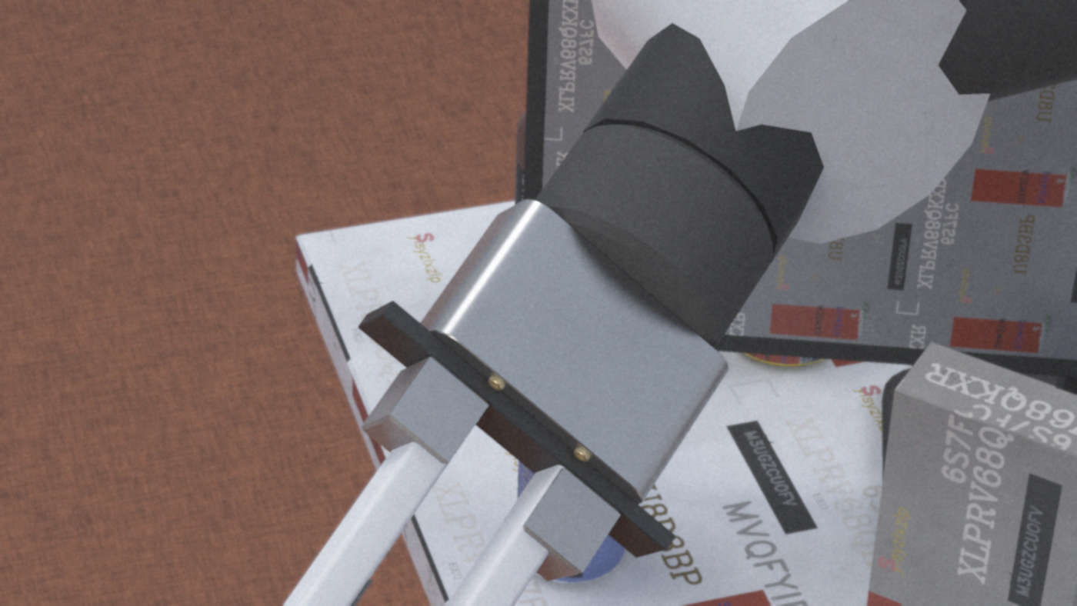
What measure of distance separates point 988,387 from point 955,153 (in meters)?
0.357

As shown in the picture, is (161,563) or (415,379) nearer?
(415,379)

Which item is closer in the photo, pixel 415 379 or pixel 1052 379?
pixel 415 379

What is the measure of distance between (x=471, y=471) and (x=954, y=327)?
0.254 meters

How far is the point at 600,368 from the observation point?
0.896 metres

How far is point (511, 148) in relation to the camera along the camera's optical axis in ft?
10.916

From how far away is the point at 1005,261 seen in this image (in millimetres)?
1412

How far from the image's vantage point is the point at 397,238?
5.444 feet

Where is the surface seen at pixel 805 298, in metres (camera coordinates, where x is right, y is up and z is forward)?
(0.128, 0.002, 1.435)

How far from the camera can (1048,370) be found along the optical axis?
1.450 meters

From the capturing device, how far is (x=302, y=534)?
282.1cm

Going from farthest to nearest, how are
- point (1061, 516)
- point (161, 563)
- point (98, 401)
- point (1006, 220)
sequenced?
point (98, 401), point (161, 563), point (1006, 220), point (1061, 516)

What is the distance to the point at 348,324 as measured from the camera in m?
1.598

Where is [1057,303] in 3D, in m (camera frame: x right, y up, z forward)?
(0.246, 0.000, 1.425)

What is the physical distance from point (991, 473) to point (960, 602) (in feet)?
0.260

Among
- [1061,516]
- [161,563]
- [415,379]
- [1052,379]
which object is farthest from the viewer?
[161,563]

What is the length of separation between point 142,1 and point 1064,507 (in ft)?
7.898

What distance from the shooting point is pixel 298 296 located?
3.107 meters

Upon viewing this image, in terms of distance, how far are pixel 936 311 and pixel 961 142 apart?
0.484 m

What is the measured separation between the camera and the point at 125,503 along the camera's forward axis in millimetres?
2848

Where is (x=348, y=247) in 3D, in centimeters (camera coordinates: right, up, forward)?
(-10.5, 3.1, 165.2)

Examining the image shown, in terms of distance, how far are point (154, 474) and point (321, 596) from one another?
2053mm
